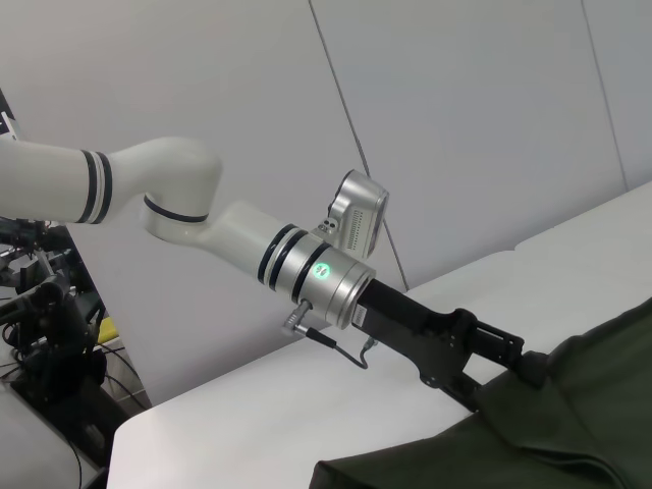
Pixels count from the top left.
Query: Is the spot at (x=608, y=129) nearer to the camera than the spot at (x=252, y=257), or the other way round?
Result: The spot at (x=252, y=257).
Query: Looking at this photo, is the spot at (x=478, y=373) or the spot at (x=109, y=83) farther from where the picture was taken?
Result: The spot at (x=109, y=83).
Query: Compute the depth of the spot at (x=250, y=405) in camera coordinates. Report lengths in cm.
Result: 71.5 centimetres.
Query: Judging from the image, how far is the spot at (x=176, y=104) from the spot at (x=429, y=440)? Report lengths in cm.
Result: 52.4 centimetres.
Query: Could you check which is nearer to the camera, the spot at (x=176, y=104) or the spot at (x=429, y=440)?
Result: The spot at (x=429, y=440).
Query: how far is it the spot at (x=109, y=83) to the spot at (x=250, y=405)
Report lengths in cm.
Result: 42.6 centimetres.
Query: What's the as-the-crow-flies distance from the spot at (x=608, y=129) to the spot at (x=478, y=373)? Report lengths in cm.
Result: 53.0 centimetres.
